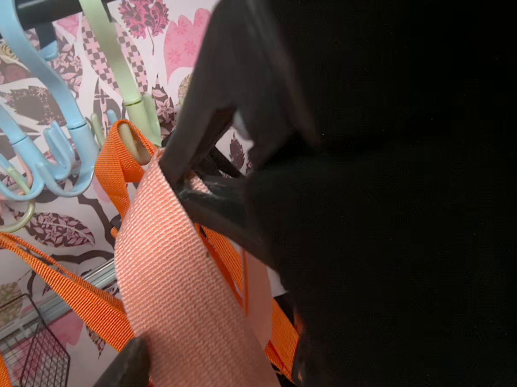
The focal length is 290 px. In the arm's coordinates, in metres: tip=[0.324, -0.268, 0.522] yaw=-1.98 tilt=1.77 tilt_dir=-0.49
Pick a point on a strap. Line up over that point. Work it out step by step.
Strap: pixel (204, 296)
Spot straight below the gripper: (220, 351)
Gap right in the image ≈ 0.003 m
Gap up in the image ≈ -0.002 m
Image right, in the arm's axes = (cos(yaw), sin(yaw)) = (cos(-1.98), sin(-1.98)) = (-0.398, -0.917)
Image up, in the arm's axes = (-sin(yaw), cos(yaw)) = (0.917, -0.398)
Move = gap right × image right + gap up × image up = 0.003 × (-0.398, -0.917) + (-0.002) × (0.917, -0.398) = (-0.003, -0.002) m
Goal = tip + move = (0.324, -0.268) + (-0.003, -0.002) = (0.321, -0.270) m
Length of the move = √((-0.003)² + (-0.002)²) = 0.004 m
Lined up to begin with (within 0.02 m)? 0.004 < 0.02, so yes
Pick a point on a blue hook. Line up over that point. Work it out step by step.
Blue hook: pixel (34, 58)
Spot straight below the gripper: (220, 351)
Gap right in the image ≈ -0.068 m
Gap up in the image ≈ 0.114 m
Image right, in the arm's axes = (cos(yaw), sin(yaw)) = (cos(-1.98), sin(-1.98)) = (-0.398, -0.917)
Image up, in the arm's axes = (-sin(yaw), cos(yaw)) = (0.917, -0.398)
Move = gap right × image right + gap up × image up = -0.068 × (-0.398, -0.917) + 0.114 × (0.917, -0.398) = (0.132, 0.017) m
Goal = tip + move = (0.324, -0.268) + (0.132, 0.017) = (0.456, -0.251) m
Length of the move = √(0.132² + 0.017²) = 0.133 m
Lined up to begin with (within 0.02 m)? 0.133 ≥ 0.02, so no
